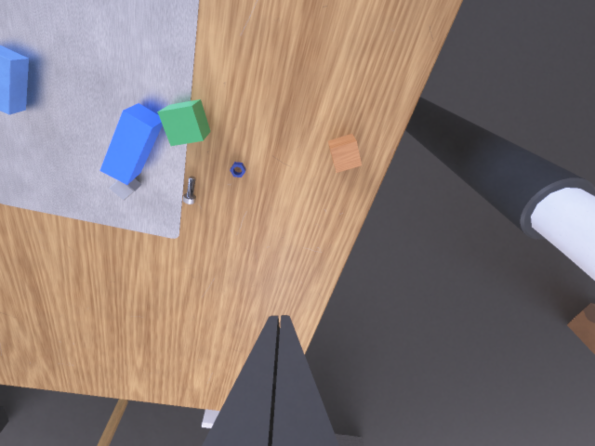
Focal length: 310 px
Could you estimate how far the cube at pixel <125, 189> is from the fingertips of the gripper, in millimetres?
Answer: 329 mm
Compute the distance along the gripper's forward axis from the finger tips to the cube at pixel <184, 123>. In millimetres, please.
Answer: 242 mm
Check whether the block at pixel <13, 81> lies right of the TCP. Write 1 for yes and 0 for no.
Answer: 0
How far is the block at pixel <131, 143> from where the fingertips are, in millimetres?
Answer: 291 mm
